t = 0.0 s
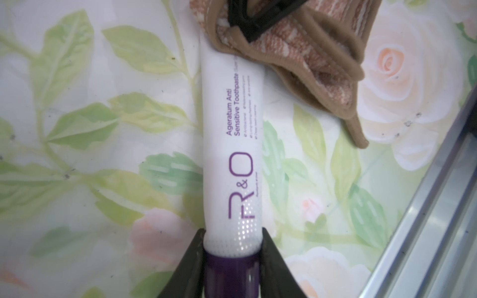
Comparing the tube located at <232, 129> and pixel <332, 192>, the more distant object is pixel <332, 192>.
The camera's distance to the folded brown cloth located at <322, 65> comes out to 10.5 cm.
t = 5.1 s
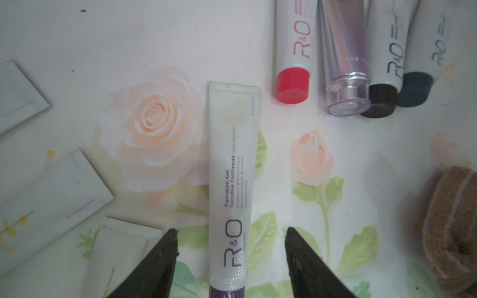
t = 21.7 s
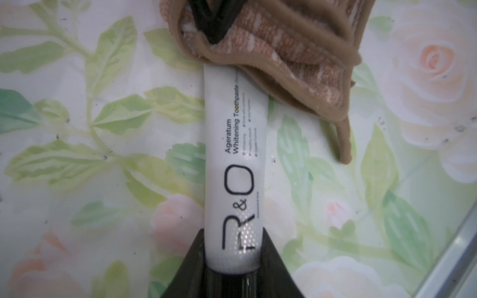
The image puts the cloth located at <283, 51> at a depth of 8.5 cm.
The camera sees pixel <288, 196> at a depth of 10.4 cm.
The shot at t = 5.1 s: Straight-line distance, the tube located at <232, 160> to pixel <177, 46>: 11.0 cm.
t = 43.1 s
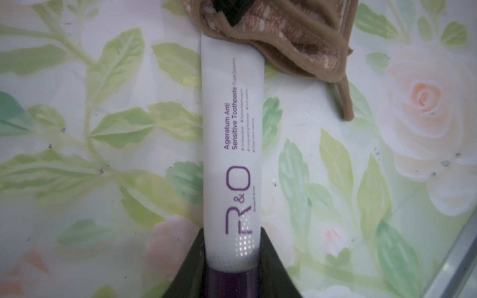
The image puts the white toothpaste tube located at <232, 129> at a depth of 9.6 cm.
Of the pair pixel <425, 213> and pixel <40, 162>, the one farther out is pixel <425, 213>.
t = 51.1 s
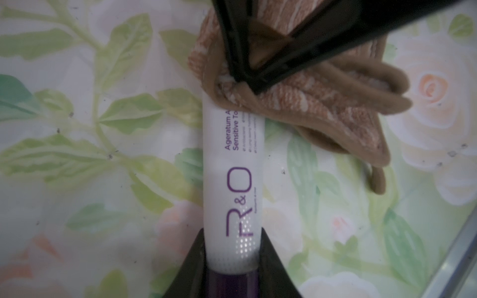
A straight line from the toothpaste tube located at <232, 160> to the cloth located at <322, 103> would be 5.4 cm long.
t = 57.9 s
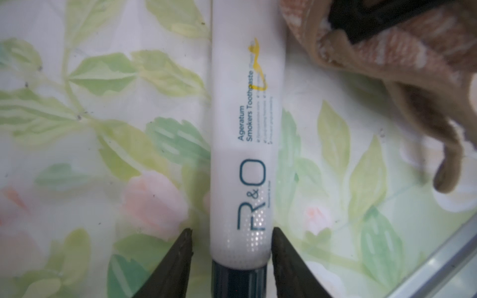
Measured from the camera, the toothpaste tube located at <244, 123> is 8.8 cm away.
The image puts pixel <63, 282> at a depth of 8.9 cm.
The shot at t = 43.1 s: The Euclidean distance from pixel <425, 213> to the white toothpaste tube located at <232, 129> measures 14.9 cm.
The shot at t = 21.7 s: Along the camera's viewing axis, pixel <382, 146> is 11.3 cm out.
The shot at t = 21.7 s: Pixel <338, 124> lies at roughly 10.3 cm from the camera.
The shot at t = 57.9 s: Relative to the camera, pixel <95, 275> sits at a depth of 9.0 cm.
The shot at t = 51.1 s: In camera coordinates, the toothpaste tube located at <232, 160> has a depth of 8.6 cm.
